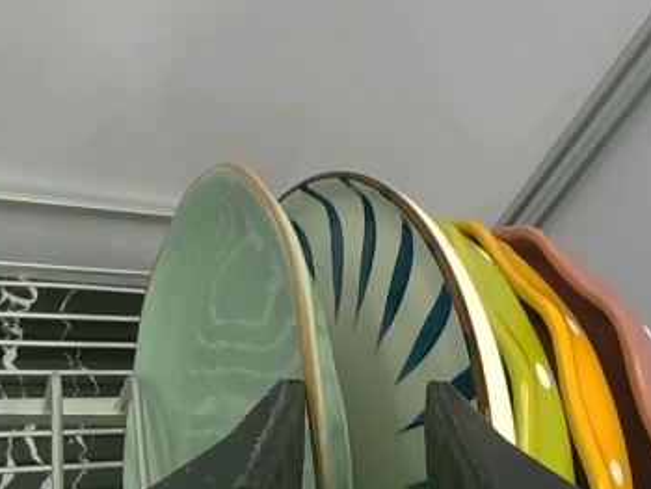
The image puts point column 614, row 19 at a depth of 526 mm.
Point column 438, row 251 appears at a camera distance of 186 mm.
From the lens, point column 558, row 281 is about 228 mm away.
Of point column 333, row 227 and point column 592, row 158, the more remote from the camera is point column 592, row 158.
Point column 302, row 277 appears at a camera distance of 160 mm.
